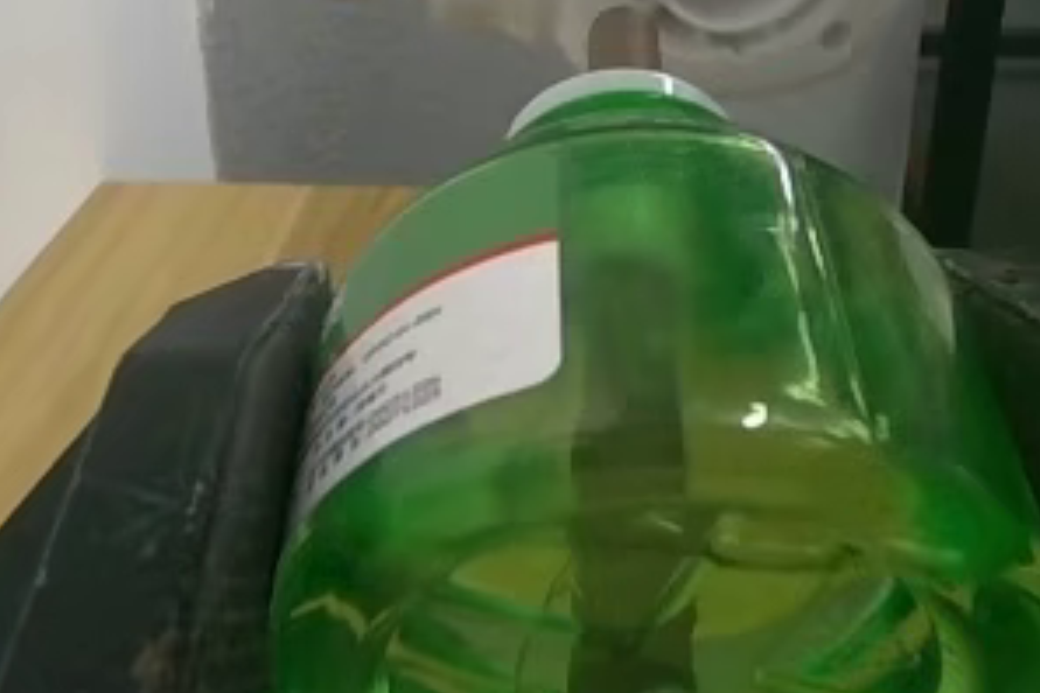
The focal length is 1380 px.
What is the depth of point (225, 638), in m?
0.064
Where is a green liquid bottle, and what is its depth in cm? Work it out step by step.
Pixel: (590, 502)
Edge pixels: (299, 484), (1024, 484)
Span in the image = 1024 − 299 = 725 px
Physical span ≈ 3.8 cm
Distance from the camera = focal length × physical span ÷ span in the image = 1380 × 3.8 ÷ 725 = 7.2 cm
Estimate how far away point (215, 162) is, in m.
0.821
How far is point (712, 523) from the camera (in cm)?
6.7
